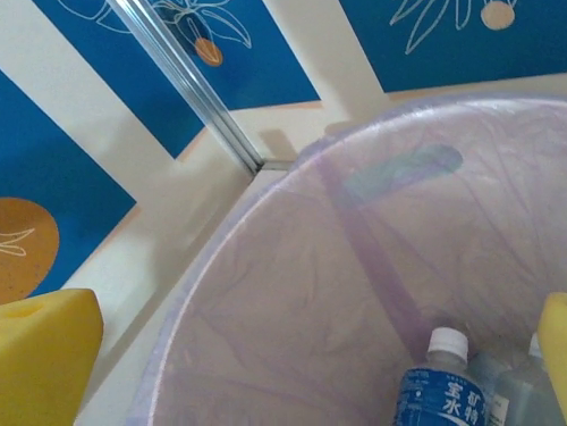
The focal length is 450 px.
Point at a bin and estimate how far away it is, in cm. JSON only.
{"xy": [458, 209], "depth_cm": 29.9}
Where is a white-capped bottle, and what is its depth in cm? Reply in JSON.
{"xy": [438, 394], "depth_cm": 31.4}
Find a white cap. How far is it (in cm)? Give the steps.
Position in the image: (448, 340)
Endpoints: (431, 338), (468, 346)
Size in pixels = sqrt((468 - 431)^2 + (346 - 338)^2) = 38 px
Actual size ≈ 2.9 cm
Distance = focal length * actual size / size in pixels = 450 * 2.9 / 38 = 34.3 cm
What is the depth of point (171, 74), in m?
0.84
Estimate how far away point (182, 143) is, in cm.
87.4
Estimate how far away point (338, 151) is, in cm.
28.5
